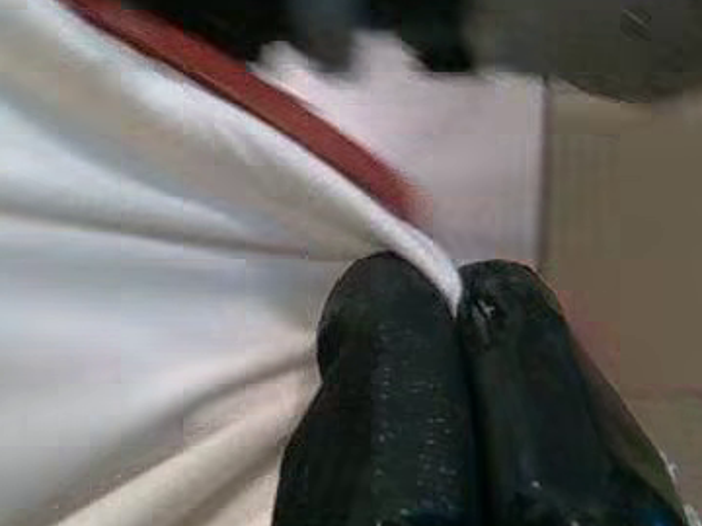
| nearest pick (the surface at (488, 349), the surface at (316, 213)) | the surface at (488, 349) |
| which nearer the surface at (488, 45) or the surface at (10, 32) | the surface at (10, 32) |
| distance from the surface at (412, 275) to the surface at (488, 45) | 0.085 m |
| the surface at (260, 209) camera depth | 0.099 m |
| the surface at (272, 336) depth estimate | 0.101 m |
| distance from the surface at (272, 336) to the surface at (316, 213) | 0.017 m |
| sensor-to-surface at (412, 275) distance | 0.085 m |
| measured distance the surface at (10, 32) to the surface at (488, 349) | 0.068 m |
